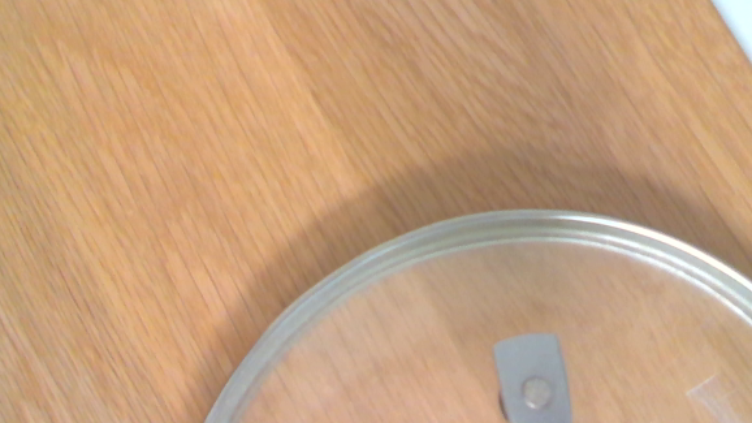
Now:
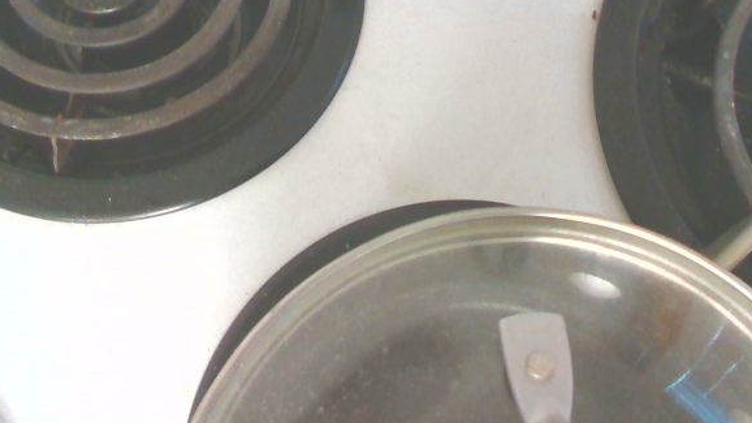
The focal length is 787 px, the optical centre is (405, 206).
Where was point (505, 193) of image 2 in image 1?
out of view
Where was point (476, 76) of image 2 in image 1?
out of view
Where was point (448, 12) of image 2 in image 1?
out of view
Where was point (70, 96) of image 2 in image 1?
out of view
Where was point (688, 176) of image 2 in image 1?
out of view
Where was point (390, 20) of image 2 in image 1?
out of view
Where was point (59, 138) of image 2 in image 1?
out of view
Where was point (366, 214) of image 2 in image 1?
out of view
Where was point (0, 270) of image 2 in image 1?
out of view
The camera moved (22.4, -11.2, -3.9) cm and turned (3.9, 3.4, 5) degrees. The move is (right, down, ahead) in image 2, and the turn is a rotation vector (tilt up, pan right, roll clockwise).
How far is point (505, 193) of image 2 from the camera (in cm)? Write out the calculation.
Same point in image 1: out of view, so can't triangulate
Depth by eye ≈ 29.0 cm
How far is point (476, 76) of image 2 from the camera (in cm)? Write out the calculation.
Same point in image 1: out of view, so can't triangulate
Depth by eye ≈ 30.1 cm
